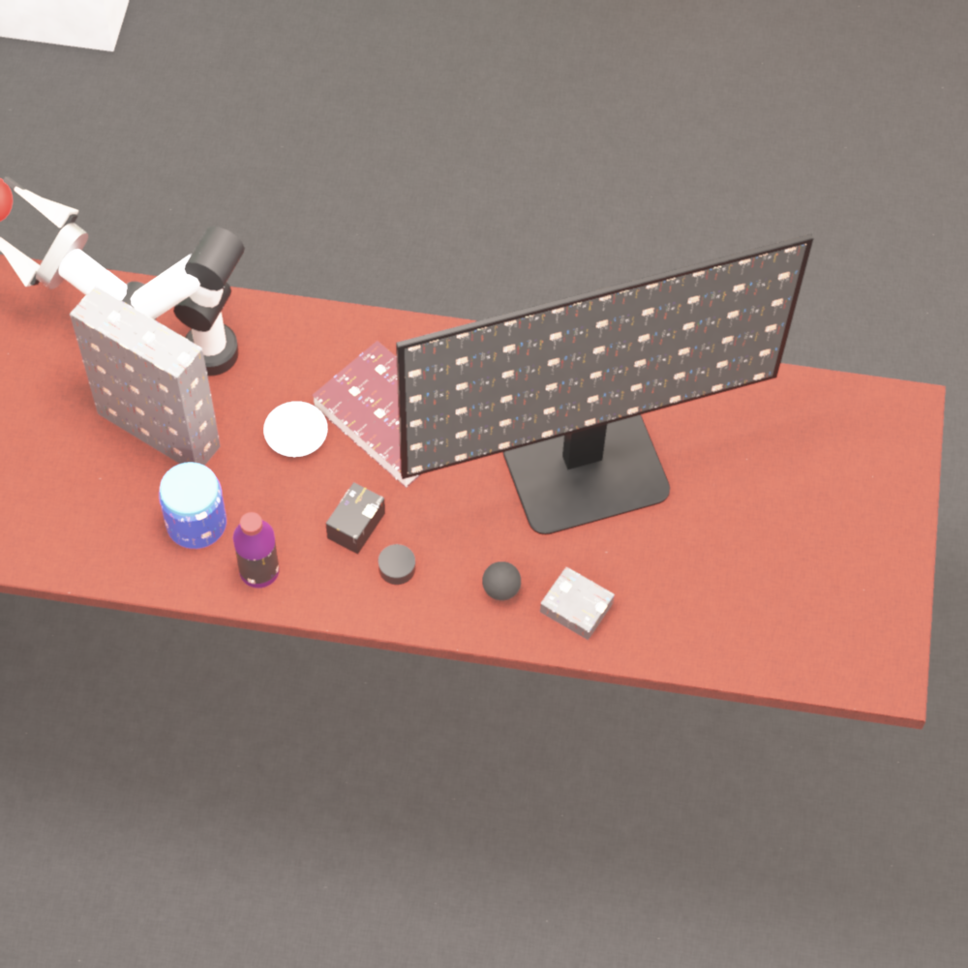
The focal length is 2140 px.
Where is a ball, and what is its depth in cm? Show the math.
Location: (501, 581)
Edge pixels: (482, 580), (521, 580)
Size in the image = 521 - 482 = 39 px
Real size ≈ 5.5 cm
Distance from the camera = focal length · real size / size in the image = 2140 · 5.5 / 39 = 301.8 cm
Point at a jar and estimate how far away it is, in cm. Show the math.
Location: (193, 505)
Edge pixels: (182, 463), (203, 546)
Size in the image = √((203 - 182)² + (546 - 463)²) = 86 px
Real size ≈ 12.8 cm
Distance from the camera = focal length · real size / size in the image = 2140 · 12.8 / 86 = 318.5 cm
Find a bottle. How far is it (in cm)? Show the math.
Location: (256, 551)
Edge pixels: (235, 553), (275, 546)
Size in the image = √((275 - 235)² + (553 - 546)²) = 41 px
Real size ≈ 5.7 cm
Distance from the camera = focal length · real size / size in the image = 2140 · 5.7 / 41 = 297.5 cm
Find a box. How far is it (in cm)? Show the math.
Location: (577, 603)
Edge pixels: (551, 588), (602, 618)
Size in the image = √((602 - 551)² + (618 - 588)²) = 59 px
Real size ≈ 8.5 cm
Distance from the camera = focal length · real size / size in the image = 2140 · 8.5 / 59 = 308.3 cm
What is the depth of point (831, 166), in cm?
440.8
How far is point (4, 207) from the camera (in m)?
3.13
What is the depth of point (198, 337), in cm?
319.0
